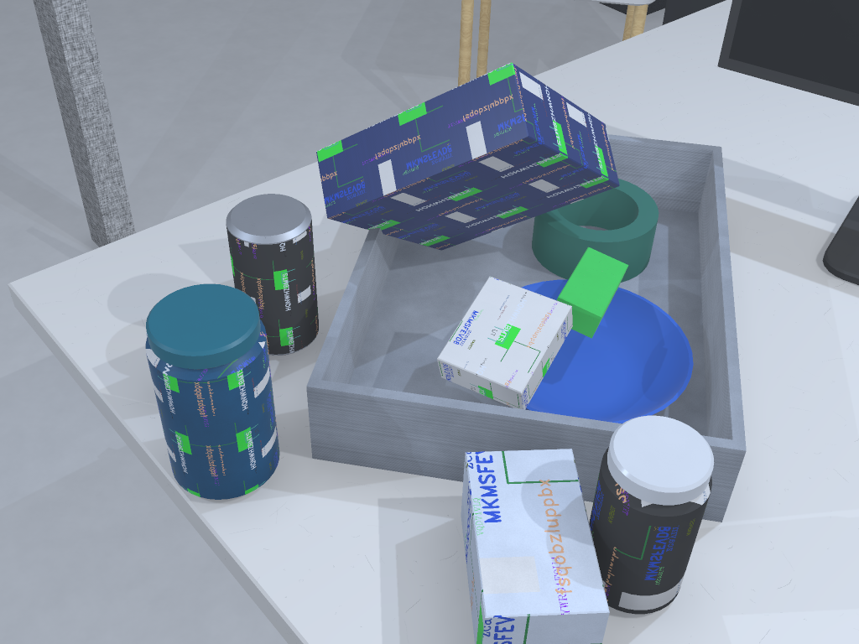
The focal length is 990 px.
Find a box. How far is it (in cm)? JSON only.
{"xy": [468, 162], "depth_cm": 72.6}
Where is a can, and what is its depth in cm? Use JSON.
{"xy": [276, 267], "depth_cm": 75.9}
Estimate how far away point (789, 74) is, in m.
0.923
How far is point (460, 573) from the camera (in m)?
0.663
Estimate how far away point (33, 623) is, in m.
1.444
